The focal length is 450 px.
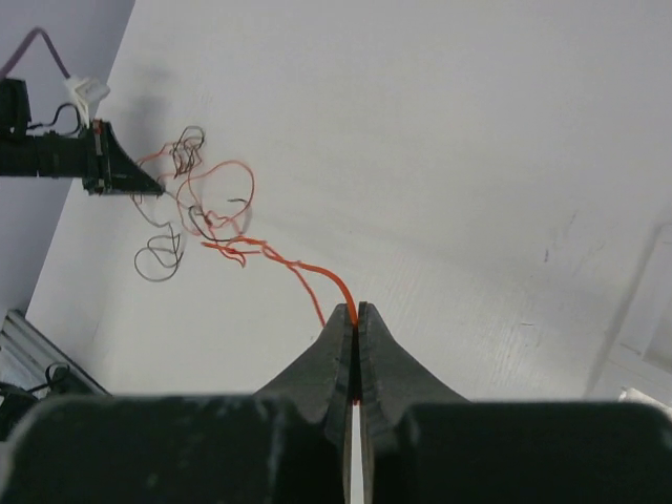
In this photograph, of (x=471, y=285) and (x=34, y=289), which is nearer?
(x=471, y=285)

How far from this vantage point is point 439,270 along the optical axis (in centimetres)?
47.8

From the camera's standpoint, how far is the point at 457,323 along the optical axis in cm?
46.0

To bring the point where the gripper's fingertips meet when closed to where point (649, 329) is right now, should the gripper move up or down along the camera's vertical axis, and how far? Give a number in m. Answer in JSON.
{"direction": "down", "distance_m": 0.045}

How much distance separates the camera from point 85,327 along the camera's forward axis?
77.1 centimetres

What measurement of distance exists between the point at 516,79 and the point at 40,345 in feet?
2.893

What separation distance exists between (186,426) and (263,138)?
0.624 meters

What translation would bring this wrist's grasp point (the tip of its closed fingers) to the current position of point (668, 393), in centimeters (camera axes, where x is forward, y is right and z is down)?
(15.9, 23.2, 8.3)

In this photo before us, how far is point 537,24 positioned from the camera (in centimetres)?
46.4

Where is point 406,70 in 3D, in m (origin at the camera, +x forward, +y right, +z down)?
(0.532, 0.084, -0.215)

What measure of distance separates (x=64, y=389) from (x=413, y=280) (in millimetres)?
633

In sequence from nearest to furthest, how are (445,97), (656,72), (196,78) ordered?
(656,72) < (445,97) < (196,78)

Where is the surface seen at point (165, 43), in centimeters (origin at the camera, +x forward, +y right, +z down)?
(75.9, -28.1, -34.4)

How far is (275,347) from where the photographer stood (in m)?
0.570

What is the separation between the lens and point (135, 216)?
73.8 cm

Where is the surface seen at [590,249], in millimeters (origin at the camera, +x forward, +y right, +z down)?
(406, 236, -3)

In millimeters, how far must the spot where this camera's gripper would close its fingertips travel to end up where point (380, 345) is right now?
48

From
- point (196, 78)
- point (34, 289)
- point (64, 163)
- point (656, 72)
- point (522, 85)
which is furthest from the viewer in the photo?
point (34, 289)

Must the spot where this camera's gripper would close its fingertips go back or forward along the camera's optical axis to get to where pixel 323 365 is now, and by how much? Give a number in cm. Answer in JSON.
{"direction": "back", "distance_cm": 5.9}

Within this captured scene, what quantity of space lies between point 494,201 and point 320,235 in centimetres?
21.0

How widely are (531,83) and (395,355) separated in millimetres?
453

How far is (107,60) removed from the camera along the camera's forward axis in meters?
0.868

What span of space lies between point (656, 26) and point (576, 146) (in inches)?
5.10

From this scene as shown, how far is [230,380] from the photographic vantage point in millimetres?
600

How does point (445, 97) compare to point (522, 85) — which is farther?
point (445, 97)

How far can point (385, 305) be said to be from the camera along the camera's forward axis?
50.3cm

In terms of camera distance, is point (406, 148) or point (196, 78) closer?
point (406, 148)
